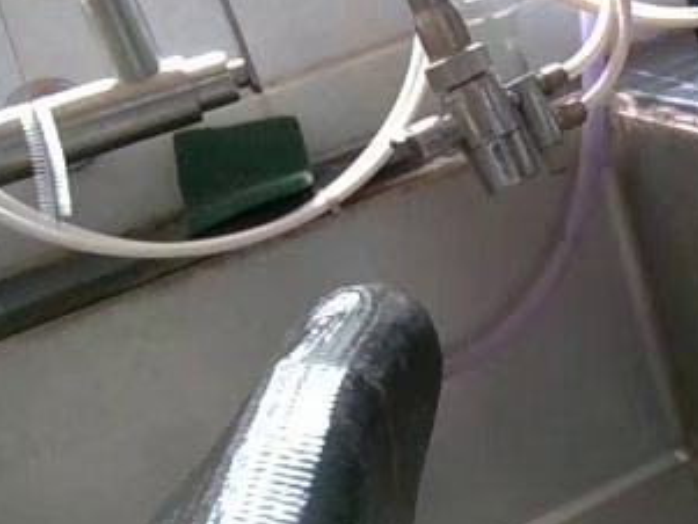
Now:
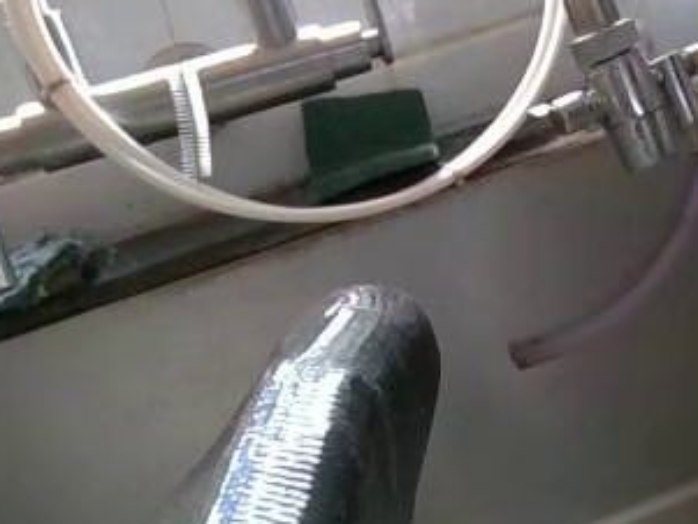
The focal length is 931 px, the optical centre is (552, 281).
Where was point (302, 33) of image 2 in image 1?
[164, 66]
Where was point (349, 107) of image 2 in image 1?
[222, 138]
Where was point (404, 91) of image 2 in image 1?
[279, 119]
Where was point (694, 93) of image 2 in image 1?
[552, 114]
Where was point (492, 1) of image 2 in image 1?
[362, 26]
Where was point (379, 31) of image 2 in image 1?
[244, 61]
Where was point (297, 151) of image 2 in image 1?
[170, 185]
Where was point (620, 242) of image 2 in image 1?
[502, 260]
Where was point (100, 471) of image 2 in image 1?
out of view
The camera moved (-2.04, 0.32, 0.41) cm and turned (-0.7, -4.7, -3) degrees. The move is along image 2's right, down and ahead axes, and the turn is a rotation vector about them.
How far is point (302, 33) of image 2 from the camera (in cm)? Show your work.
In image 1: (164, 66)
Lens distortion: small
Corrected for the turn = (164, 66) rotated by (0.7, 4.7, 3) degrees = (261, 43)
Shift in x = 261 − 302 = -41 px
Pixels from centre = 261 − 552 = -291 px
Depth = (focal length × move right − pixels from centre × move ahead) / shift = (931 × (-2.04) − (-291) × 0.41) / (-41) = (-1899.24 − (-119.31)) / (-41) = -1779.93 / (-41) = 43.4 cm
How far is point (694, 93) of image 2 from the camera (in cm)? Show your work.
In image 1: (552, 114)
Lens distortion: small
Corrected for the turn = (552, 114) rotated by (0.7, 4.7, 3) degrees = (638, 104)
Shift in x = 638 − 694 = -56 px
Pixels from centre = 638 − 552 = 86 px
Depth = (focal length × move right − pixels from centre × move ahead) / shift = (931 × (-2.04) − 86 × 0.41) / (-56) = (-1899.24 − 35.26) / (-56) = -1934.5 / (-56) = 34.5 cm
